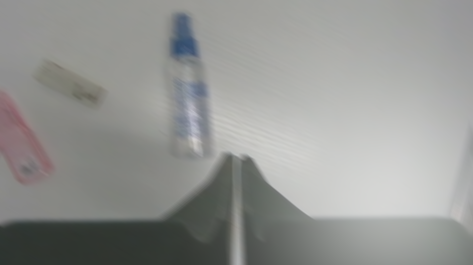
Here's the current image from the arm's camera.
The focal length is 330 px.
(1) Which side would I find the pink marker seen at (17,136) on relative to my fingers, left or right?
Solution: left
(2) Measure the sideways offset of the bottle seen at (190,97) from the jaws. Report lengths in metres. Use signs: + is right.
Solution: -0.041
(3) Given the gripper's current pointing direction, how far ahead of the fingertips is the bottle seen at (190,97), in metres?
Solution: 0.118
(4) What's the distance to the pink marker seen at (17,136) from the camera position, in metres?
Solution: 0.274
